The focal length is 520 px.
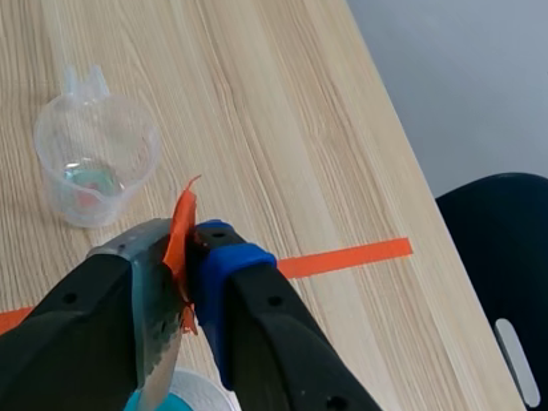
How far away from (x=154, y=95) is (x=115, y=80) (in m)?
0.042

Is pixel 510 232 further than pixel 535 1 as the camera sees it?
No

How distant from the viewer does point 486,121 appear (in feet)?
3.600

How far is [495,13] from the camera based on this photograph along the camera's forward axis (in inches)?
36.32

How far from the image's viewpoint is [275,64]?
62.0 cm

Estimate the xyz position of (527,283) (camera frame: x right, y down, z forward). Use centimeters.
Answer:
(30.0, 9.4, 63.0)

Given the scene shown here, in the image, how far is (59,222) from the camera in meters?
0.438

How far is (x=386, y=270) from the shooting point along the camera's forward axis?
55.7 centimetres

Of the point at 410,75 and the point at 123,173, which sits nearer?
the point at 123,173

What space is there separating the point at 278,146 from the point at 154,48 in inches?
6.69

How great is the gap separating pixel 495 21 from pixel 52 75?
0.762 metres

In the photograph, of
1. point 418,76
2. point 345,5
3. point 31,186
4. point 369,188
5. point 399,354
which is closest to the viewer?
point 31,186

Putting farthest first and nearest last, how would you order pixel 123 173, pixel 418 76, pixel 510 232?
1. pixel 418 76
2. pixel 510 232
3. pixel 123 173

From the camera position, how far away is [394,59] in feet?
3.462

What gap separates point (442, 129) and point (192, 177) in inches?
31.01

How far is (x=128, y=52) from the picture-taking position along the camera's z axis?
544 millimetres

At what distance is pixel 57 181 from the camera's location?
365mm

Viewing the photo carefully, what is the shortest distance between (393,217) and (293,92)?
0.600 ft

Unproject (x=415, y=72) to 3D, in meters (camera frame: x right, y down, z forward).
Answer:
(0.279, -0.263, 1.064)

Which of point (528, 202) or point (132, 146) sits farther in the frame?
point (528, 202)

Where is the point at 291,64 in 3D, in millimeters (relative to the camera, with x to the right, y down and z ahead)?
(20, -167, 630)

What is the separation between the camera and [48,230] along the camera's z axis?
431 mm

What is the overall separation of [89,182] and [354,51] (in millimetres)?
389
